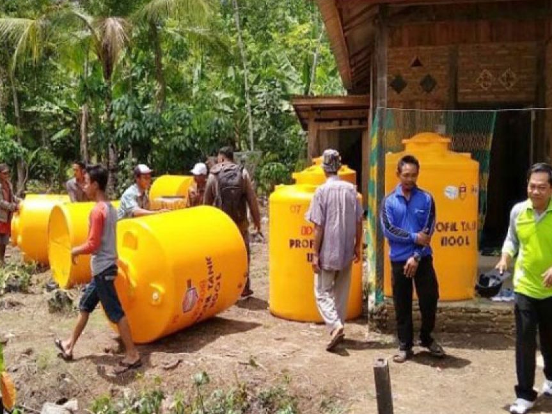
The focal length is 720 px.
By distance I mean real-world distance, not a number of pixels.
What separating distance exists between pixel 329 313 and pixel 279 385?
100cm

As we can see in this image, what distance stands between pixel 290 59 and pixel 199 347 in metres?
18.7

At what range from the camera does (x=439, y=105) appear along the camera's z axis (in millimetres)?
9769

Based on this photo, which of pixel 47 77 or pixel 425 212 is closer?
pixel 425 212

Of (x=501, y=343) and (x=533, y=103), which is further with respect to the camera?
(x=533, y=103)

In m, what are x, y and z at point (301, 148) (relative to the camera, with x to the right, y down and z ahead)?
(0.69, -1.56, 19.26)

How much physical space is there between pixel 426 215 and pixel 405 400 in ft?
4.75

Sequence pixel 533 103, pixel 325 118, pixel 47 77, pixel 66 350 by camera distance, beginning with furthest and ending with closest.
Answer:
pixel 47 77, pixel 325 118, pixel 533 103, pixel 66 350

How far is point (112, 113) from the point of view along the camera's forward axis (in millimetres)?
16101

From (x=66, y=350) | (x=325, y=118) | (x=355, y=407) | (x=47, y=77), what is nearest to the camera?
(x=355, y=407)

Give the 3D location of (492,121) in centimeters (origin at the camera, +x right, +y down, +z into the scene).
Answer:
(202, -80, 672)

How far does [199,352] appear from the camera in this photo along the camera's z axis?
5.90 m

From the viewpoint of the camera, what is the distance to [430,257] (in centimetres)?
568

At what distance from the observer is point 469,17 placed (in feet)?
22.4

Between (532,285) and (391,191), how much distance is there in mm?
2037

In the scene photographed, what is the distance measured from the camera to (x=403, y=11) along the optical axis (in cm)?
684

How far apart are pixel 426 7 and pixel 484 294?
277cm

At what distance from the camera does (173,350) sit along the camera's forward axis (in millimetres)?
5995

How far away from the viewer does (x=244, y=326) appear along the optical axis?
266 inches

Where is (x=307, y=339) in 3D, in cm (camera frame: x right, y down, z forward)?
(28, 118, 635)

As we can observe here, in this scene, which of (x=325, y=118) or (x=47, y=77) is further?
(x=47, y=77)

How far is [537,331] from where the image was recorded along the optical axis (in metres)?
5.28

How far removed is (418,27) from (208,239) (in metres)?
4.79
